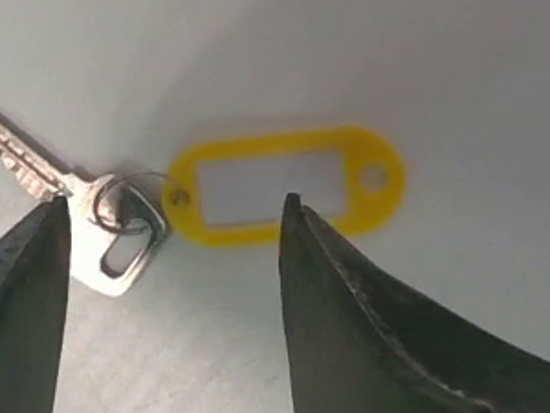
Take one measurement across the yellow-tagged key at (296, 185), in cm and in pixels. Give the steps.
Actual size ≈ 5.0 cm
Edge pixels: (163, 200), (404, 174)
Apparent size = √((404 - 163)² + (200 - 174)²) = 242 px
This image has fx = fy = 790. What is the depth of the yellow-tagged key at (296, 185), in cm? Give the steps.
Distance from the camera = focal length · actual size / apparent size = 790 · 5.0 / 242 = 16.3 cm
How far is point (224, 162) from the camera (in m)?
0.165
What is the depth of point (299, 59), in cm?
16.1
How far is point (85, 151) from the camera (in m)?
0.171
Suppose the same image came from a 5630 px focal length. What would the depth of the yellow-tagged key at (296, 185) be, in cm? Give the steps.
Distance from the camera = focal length · actual size / apparent size = 5630 · 5.0 / 242 = 116.3 cm
